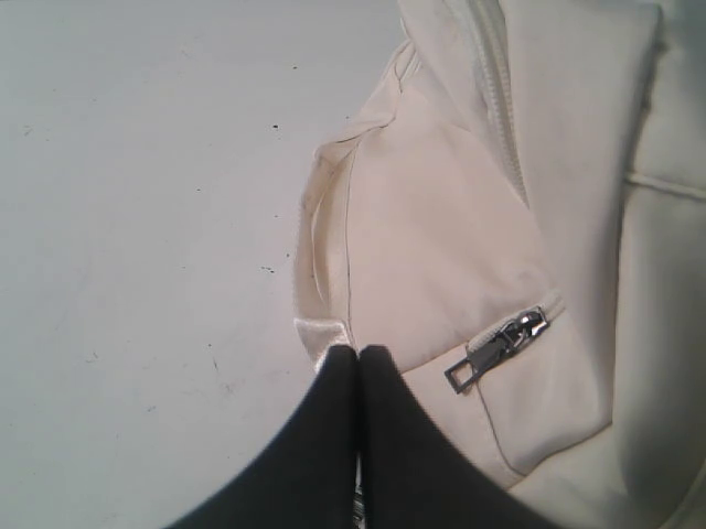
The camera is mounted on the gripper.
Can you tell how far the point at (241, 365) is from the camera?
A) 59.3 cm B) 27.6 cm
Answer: B) 27.6 cm
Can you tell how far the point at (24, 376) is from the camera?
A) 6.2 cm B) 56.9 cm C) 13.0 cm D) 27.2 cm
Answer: D) 27.2 cm
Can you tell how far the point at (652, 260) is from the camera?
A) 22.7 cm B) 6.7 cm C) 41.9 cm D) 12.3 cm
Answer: D) 12.3 cm
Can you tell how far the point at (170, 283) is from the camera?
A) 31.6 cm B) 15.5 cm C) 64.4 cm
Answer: A) 31.6 cm
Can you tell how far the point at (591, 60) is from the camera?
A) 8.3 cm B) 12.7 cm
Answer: B) 12.7 cm
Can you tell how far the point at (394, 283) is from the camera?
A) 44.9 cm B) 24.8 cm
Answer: B) 24.8 cm
